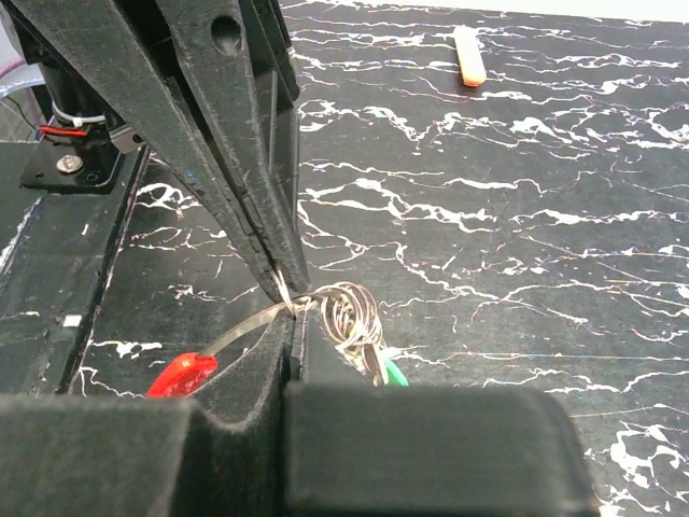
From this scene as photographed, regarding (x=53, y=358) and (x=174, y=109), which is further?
(x=53, y=358)

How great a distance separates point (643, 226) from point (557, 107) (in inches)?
6.61

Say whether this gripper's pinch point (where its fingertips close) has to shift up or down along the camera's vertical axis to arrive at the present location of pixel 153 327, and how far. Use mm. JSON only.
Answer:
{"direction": "down", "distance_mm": 25}

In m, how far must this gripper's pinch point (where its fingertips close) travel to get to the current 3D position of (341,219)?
0.221

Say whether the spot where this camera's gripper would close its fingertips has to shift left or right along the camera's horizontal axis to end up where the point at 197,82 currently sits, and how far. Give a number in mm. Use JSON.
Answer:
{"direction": "left", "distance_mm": 24}

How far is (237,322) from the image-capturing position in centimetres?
29.7

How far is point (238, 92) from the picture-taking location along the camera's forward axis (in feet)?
0.418

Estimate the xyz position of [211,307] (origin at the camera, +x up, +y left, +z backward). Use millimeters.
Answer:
(-32, 87, -301)

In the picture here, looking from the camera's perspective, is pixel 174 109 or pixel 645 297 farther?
pixel 645 297

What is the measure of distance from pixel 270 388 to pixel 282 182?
102 millimetres

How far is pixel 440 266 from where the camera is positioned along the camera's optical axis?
0.344 m

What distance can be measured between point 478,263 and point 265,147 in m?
0.247

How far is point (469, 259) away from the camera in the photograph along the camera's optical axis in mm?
351

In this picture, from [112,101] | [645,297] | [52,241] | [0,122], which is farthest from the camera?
[0,122]

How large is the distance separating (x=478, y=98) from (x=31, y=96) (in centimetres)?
43.9

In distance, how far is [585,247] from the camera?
0.371 m

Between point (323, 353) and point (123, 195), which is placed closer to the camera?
point (323, 353)

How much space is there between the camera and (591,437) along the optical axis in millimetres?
274

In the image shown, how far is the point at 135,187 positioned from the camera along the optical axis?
36.3cm

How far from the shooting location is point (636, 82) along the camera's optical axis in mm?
543

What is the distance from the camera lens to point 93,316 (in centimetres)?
29.2

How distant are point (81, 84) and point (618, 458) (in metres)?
0.437

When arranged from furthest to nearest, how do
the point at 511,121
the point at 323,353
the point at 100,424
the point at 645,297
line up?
the point at 511,121 → the point at 645,297 → the point at 323,353 → the point at 100,424

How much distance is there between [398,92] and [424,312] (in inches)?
10.56

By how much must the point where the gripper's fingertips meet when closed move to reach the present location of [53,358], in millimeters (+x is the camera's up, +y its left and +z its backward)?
(-41, 159, -121)

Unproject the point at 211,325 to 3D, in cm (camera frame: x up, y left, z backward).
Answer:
(-4.3, 8.5, -29.3)

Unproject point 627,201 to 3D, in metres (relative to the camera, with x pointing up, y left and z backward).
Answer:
(0.048, -0.242, -0.411)
